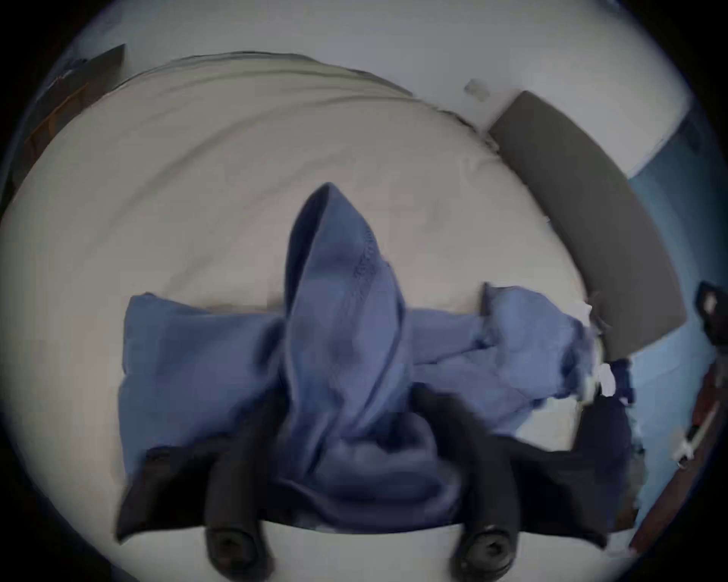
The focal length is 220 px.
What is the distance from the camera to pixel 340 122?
0.983ft

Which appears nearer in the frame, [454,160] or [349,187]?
[349,187]

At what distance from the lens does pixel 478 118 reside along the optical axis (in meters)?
0.945

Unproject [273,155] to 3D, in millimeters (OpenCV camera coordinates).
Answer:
(-106, -159, 204)

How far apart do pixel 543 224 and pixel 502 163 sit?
418 millimetres

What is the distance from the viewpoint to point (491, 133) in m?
0.995

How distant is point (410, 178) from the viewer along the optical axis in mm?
263

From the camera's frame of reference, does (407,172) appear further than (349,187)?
Yes

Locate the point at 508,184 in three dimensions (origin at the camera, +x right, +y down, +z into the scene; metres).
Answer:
(0.440, -0.328, 0.510)

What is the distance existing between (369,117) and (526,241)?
1.359ft

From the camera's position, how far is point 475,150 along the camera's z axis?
572mm

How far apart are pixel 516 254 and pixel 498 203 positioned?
0.149 metres

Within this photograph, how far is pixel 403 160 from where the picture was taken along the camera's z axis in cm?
28.9

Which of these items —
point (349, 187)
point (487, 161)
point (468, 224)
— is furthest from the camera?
point (487, 161)

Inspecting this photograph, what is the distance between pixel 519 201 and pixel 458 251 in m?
0.459

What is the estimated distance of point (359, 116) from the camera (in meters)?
0.349

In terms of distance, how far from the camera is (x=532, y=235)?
0.373 m

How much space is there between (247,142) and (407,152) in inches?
9.87

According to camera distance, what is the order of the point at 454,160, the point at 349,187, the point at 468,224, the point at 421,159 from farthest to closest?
the point at 454,160
the point at 421,159
the point at 468,224
the point at 349,187

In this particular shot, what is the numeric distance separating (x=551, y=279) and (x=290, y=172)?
477 mm

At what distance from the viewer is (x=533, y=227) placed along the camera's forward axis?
1.334ft

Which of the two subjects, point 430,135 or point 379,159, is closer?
point 379,159

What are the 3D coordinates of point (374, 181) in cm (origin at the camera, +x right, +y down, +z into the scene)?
(1.1, -12.8, 22.9)
